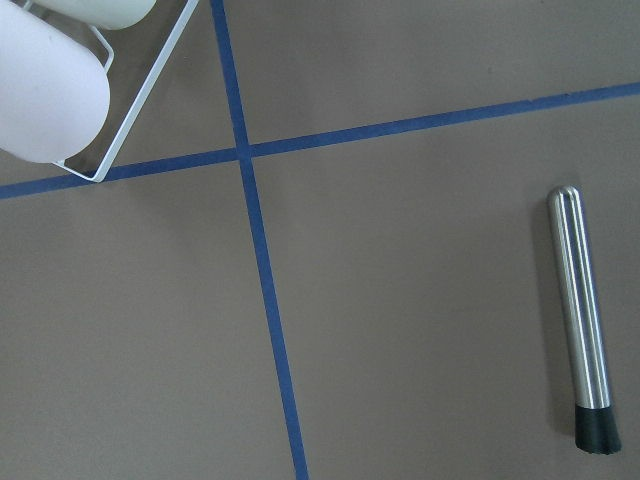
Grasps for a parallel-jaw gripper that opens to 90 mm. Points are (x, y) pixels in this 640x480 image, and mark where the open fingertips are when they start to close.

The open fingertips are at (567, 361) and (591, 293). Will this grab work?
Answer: No

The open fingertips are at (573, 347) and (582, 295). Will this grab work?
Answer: No

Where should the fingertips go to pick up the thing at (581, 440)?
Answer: [[548, 321], [606, 313]]

